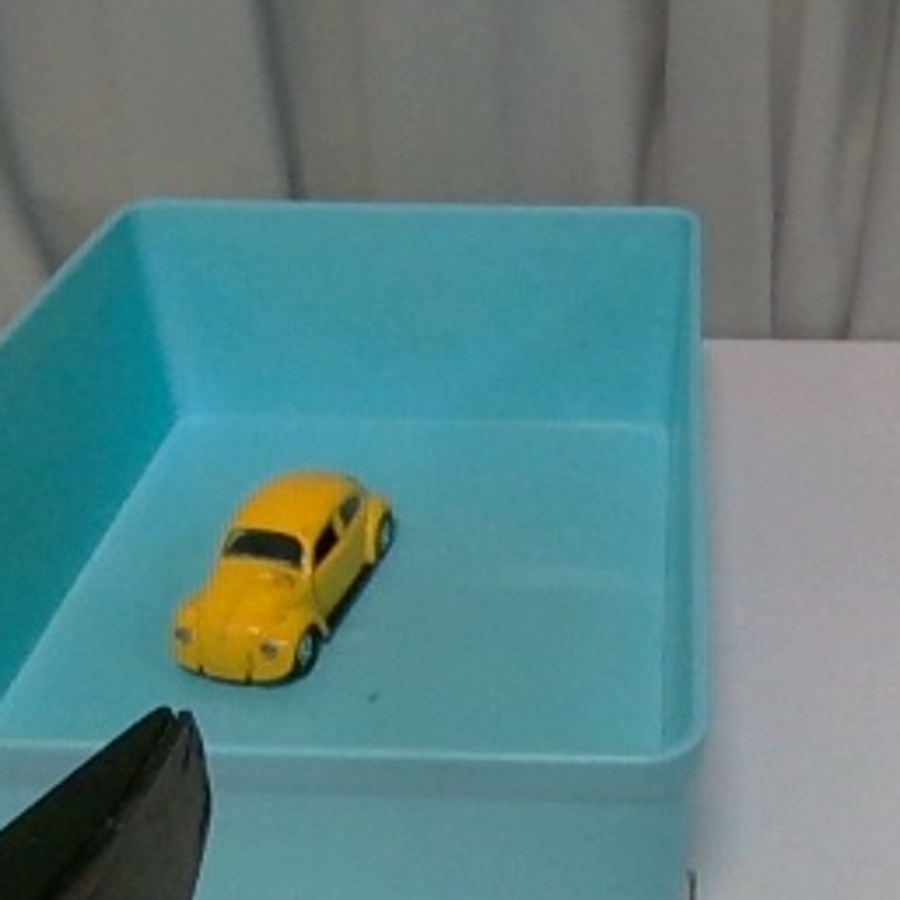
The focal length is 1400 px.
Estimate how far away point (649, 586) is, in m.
0.519
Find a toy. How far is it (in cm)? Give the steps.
Pixel: (299, 544)
Opposite edges: (221, 542), (339, 618)
Size in pixels = √((339 − 221)² + (618 − 542)²) = 140 px
Physical size ≈ 4.8 cm
Depth = focal length × physical size / size in pixels = 1400 × 4.8 / 140 = 48.0 cm
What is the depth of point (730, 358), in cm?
70.5
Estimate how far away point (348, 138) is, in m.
0.634
